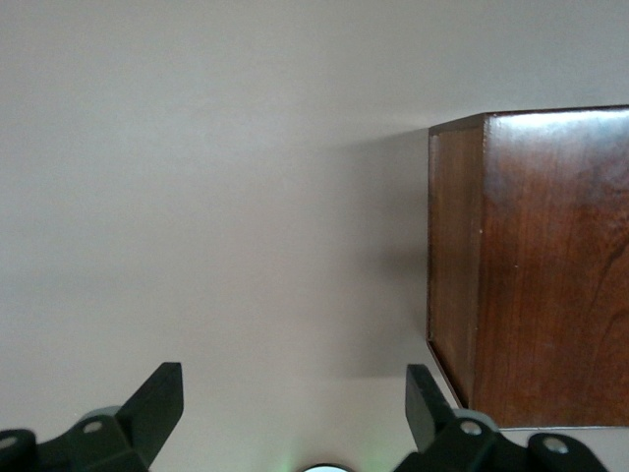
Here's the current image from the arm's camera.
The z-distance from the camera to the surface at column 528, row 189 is 36.7 centimetres.
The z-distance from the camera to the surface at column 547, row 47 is 53.0 centimetres.
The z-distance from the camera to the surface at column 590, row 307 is 39.0 centimetres.
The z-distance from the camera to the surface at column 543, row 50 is 53.1 centimetres.
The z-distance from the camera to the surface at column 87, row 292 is 63.7 centimetres.
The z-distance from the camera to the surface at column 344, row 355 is 64.4 centimetres.
